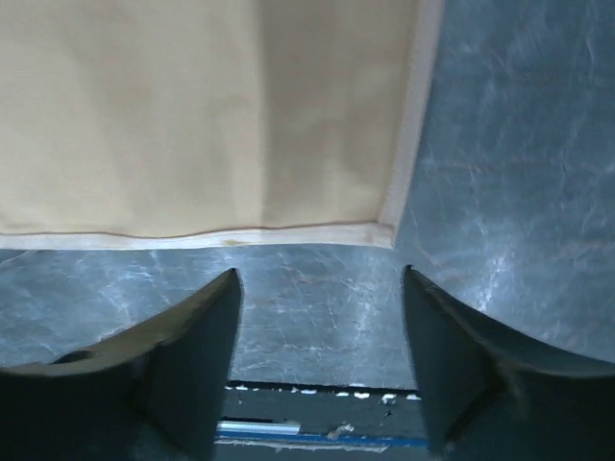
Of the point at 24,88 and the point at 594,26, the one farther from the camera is the point at 24,88.
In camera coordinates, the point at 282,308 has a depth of 20.8 cm.
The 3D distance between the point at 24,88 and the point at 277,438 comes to 25.8 cm.
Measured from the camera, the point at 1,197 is 17.1 cm away.
